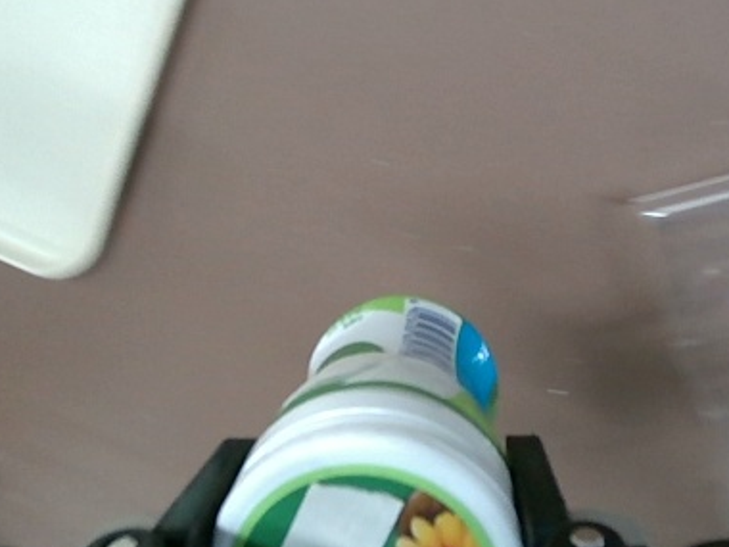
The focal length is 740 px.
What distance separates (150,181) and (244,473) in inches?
13.38

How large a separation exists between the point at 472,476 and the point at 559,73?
31.1 cm

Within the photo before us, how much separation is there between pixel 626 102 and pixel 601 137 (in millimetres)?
23

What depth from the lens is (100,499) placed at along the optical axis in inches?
20.66

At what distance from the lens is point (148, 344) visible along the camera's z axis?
479 millimetres

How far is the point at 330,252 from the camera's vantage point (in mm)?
441

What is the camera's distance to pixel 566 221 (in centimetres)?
41.3

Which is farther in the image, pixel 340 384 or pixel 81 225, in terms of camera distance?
pixel 81 225

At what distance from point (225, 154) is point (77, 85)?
9.2 centimetres

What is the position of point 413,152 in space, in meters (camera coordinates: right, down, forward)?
(0.028, -0.068, 0.413)

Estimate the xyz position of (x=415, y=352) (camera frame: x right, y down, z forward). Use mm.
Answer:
(12, 18, 171)

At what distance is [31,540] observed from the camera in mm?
544

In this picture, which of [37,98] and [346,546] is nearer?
[346,546]

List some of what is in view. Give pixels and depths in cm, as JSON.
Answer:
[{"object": "green gum", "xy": [380, 496], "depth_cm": 12.4}]

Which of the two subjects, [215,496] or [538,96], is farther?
[538,96]

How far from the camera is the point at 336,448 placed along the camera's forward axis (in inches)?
4.94

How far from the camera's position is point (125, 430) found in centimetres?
50.3

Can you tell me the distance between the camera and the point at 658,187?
15.69 inches
